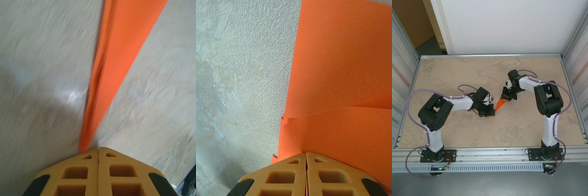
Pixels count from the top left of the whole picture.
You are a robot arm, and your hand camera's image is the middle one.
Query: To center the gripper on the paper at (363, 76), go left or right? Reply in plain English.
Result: The side of the gripper that the paper at (363, 76) is on is the right.
